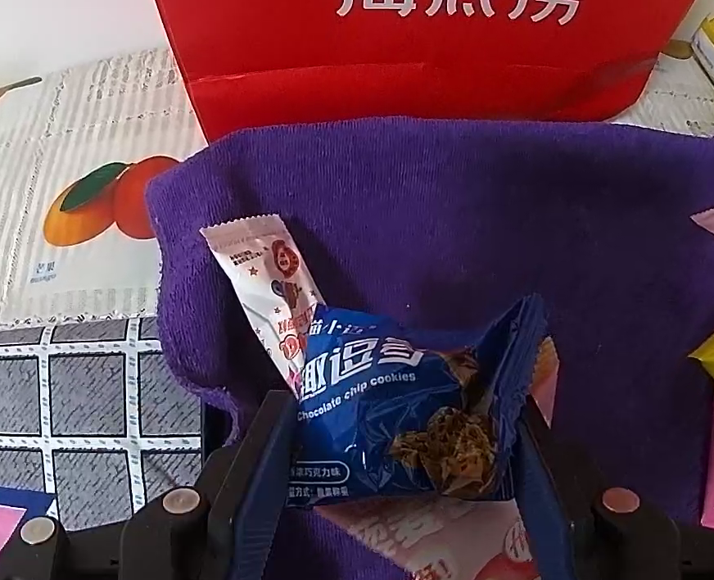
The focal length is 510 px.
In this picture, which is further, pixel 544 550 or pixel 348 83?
pixel 348 83

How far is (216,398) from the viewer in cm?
14.2

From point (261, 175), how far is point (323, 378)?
0.351 feet

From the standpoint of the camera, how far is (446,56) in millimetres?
187

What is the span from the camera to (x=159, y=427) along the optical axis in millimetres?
178

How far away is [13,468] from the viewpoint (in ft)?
0.549

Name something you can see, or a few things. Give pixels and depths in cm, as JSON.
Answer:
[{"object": "blue chocolate chip cookie packet", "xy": [397, 420], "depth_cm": 10.4}, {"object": "small pink-white stick packet", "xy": [266, 281], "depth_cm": 16.2}, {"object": "purple towel", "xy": [487, 215], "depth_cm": 20.4}]

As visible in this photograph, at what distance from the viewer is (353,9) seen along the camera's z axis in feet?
0.541

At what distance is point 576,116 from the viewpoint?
224 millimetres

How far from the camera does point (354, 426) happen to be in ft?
0.343

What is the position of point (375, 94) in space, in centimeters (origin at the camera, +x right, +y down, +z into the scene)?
(0.7, -8.3, 20.3)

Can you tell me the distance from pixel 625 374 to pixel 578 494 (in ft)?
0.434

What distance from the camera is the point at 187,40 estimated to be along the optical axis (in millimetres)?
170

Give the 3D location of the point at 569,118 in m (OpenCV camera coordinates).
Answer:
(0.105, -0.085, 0.224)

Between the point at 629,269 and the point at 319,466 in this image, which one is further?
the point at 629,269

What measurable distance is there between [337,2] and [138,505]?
199 mm

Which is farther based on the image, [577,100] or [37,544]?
[577,100]
